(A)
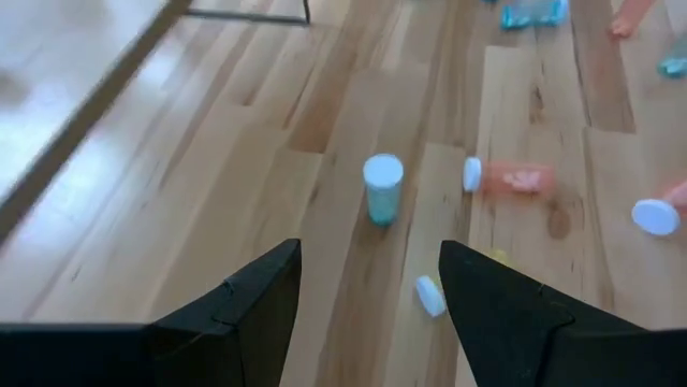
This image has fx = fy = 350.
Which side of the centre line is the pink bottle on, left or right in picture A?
right
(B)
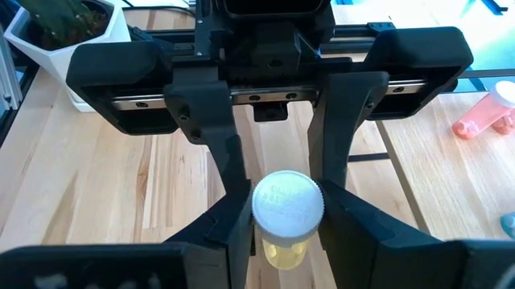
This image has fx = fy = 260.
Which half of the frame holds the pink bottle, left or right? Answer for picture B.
right
